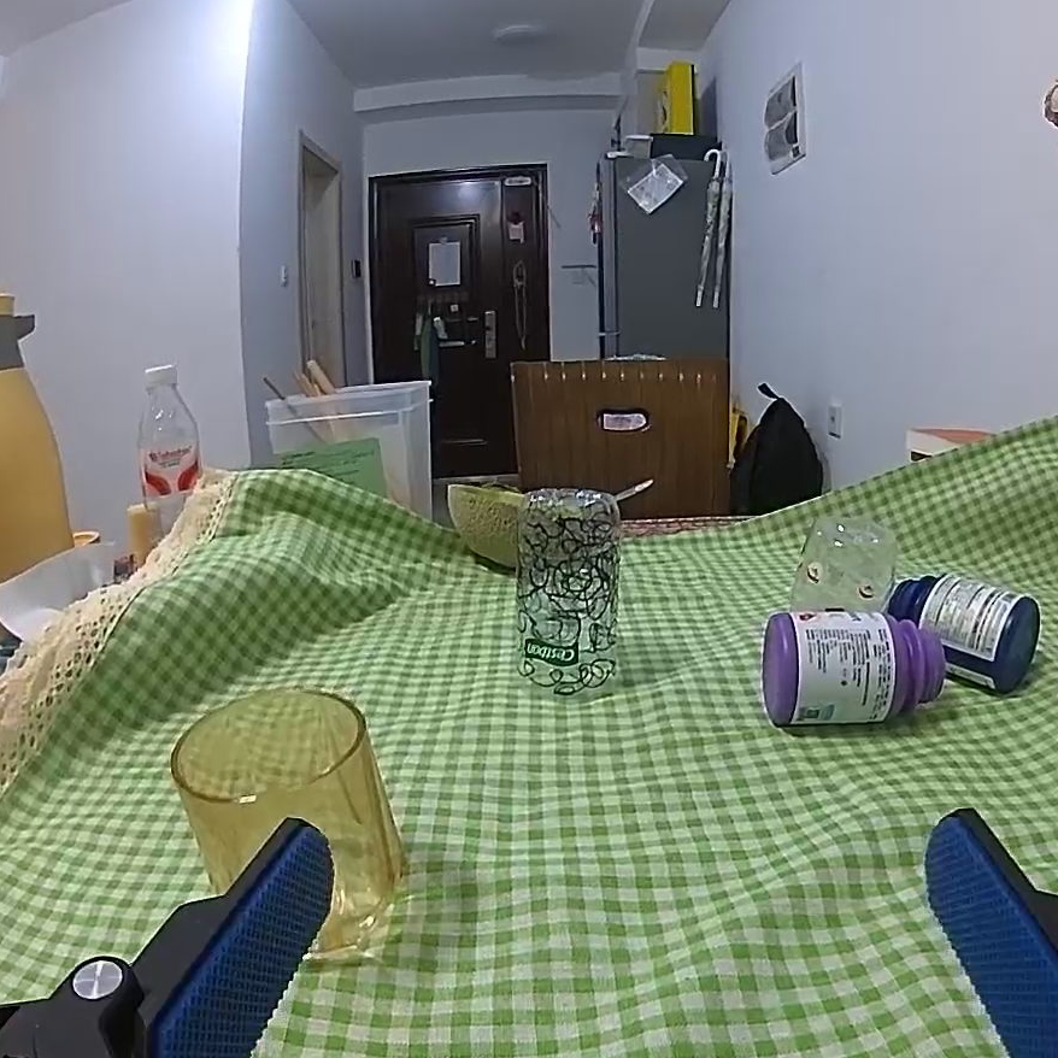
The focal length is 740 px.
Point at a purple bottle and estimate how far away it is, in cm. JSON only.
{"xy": [830, 666], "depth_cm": 38.1}
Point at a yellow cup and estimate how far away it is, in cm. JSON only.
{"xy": [269, 759], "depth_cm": 26.7}
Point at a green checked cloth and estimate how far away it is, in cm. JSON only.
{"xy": [670, 1015], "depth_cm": 21.9}
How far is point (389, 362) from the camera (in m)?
4.57
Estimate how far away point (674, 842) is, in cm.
31.7
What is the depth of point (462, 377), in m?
4.69
